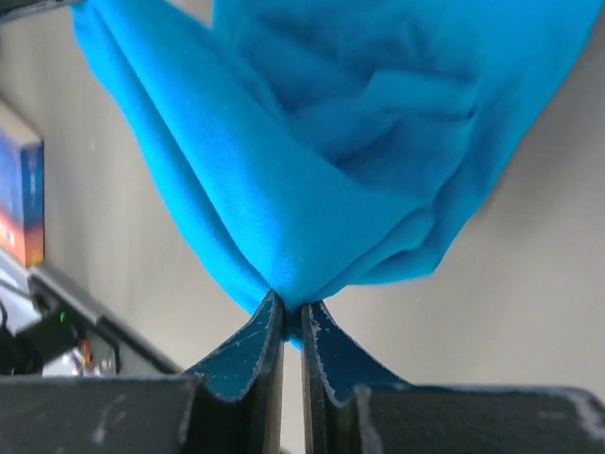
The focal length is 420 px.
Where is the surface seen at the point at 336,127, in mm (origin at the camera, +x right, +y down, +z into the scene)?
(18, -53, 226)

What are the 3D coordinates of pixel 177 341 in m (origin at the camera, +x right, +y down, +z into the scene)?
(-0.139, 0.127, 0.463)

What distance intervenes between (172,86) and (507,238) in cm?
18.0

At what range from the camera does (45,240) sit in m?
0.550

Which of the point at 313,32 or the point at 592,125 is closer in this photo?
the point at 592,125

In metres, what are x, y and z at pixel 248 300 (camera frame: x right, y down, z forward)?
(-0.020, 0.027, 0.153)

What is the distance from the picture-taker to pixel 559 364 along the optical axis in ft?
0.761

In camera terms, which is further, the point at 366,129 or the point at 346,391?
the point at 366,129

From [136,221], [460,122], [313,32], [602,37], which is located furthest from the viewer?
[136,221]

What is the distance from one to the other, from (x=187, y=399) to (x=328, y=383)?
4.2 cm

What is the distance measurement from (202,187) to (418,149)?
11.4cm

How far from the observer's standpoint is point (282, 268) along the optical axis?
0.426 ft

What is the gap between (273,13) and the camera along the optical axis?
0.792 feet

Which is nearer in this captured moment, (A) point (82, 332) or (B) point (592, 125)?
(B) point (592, 125)

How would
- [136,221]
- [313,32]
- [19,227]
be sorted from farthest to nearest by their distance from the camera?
[19,227], [136,221], [313,32]

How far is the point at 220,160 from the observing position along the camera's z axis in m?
0.140

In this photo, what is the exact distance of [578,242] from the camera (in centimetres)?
20.4

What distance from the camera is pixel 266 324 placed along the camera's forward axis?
0.106 meters

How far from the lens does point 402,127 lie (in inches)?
8.63

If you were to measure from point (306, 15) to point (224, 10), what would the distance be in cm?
5.6

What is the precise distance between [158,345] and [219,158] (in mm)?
413

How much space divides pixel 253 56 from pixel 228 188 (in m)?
0.137

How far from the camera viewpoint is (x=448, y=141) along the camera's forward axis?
20.8cm
